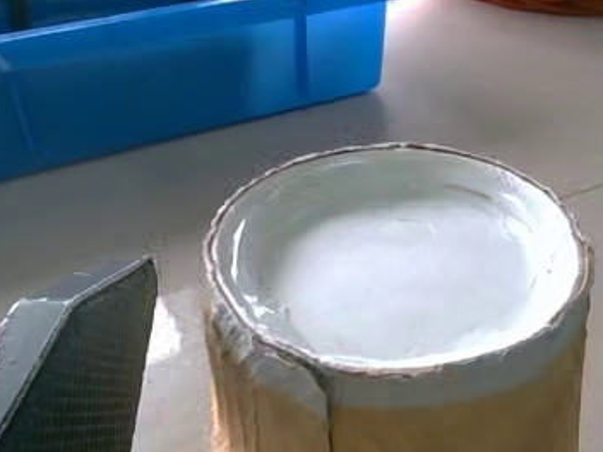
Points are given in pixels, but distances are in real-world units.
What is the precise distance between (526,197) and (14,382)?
0.239 ft

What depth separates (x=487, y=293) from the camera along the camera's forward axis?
8.6 cm

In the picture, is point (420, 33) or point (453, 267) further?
point (420, 33)

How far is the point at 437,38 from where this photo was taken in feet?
1.348

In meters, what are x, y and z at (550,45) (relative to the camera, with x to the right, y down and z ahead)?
(0.144, -0.105, 0.387)

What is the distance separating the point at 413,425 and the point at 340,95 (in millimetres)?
273

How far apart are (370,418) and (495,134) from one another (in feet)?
0.794

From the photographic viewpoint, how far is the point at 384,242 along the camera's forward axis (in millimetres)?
98

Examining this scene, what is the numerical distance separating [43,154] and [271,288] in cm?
22.9

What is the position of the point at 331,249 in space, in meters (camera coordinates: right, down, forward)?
(0.004, 0.003, 0.098)

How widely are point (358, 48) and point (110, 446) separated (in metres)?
0.270

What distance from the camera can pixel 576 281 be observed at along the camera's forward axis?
0.280 feet

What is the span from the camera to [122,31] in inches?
10.59

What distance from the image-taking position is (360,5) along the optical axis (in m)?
0.303

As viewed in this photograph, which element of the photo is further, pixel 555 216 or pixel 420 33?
pixel 420 33

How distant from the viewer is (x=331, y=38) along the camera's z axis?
1.026ft

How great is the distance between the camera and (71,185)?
0.284m

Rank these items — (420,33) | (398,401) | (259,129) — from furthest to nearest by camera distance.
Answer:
(420,33)
(259,129)
(398,401)

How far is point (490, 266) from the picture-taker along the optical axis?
0.300ft

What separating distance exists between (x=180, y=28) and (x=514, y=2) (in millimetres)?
252

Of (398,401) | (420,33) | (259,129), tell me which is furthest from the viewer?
(420,33)

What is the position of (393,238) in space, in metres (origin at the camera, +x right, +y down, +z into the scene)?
(0.013, 0.002, 0.098)
